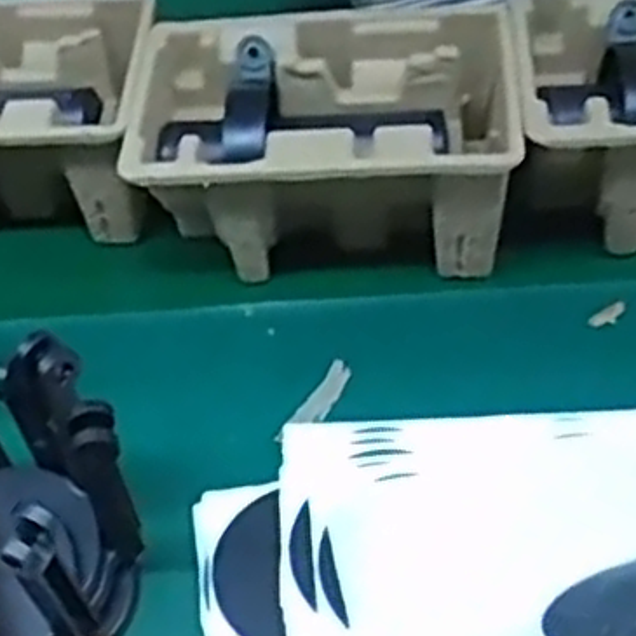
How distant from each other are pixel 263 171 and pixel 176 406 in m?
0.14

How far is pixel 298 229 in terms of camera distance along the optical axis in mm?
697

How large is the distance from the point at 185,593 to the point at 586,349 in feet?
0.88

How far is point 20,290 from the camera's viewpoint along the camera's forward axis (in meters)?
0.76

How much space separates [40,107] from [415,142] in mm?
229

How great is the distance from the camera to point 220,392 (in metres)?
0.63

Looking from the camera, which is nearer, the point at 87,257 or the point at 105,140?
the point at 105,140

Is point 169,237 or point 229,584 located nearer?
point 229,584

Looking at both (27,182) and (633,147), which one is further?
(27,182)

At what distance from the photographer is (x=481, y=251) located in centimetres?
66.5

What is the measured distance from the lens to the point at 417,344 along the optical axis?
0.66 metres

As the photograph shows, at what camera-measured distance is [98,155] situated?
26.06 inches

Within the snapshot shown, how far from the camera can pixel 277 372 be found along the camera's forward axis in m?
0.64

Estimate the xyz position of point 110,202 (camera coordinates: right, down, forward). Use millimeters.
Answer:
(-133, -74, 701)

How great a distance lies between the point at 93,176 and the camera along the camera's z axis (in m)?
0.68

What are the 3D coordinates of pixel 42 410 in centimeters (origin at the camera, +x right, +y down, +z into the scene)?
(-12.8, 4.3, 50.6)

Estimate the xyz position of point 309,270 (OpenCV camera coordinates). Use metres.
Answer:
(-0.006, -0.030, 0.706)

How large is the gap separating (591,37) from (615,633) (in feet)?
1.37

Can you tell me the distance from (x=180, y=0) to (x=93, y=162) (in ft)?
1.31

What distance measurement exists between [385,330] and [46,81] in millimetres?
290

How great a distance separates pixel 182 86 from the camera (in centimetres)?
71.3

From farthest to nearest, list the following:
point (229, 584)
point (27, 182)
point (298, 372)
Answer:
point (27, 182) > point (298, 372) > point (229, 584)

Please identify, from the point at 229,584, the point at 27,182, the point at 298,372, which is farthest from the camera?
the point at 27,182
